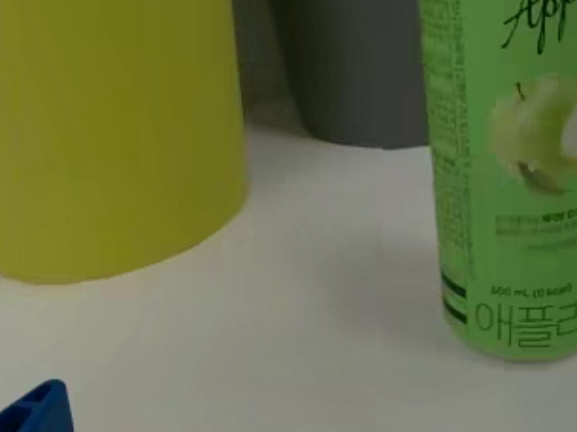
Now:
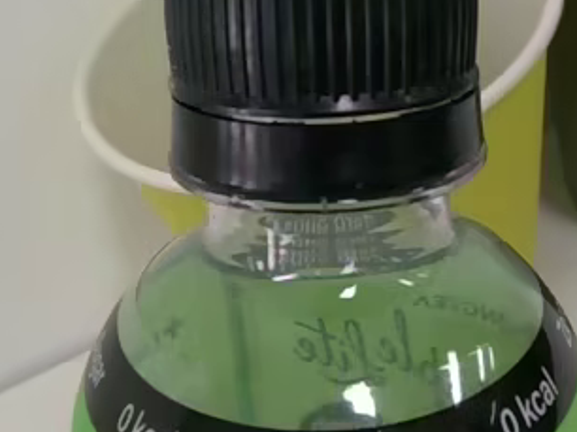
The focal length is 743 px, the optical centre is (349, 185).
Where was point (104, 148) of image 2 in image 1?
out of view
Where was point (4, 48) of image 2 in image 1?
out of view
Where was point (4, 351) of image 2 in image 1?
out of view
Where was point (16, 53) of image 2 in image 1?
out of view
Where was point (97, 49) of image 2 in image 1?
out of view
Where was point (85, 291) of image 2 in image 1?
out of view
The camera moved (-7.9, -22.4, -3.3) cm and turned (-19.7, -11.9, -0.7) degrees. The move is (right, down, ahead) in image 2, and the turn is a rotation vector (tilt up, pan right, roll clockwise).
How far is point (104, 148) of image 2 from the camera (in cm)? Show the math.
Same point in image 1: out of view, so can't triangulate
Depth by eye ≈ 27.9 cm
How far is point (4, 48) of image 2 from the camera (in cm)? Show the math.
Same point in image 1: out of view, so can't triangulate
Depth by eye ≈ 37.2 cm
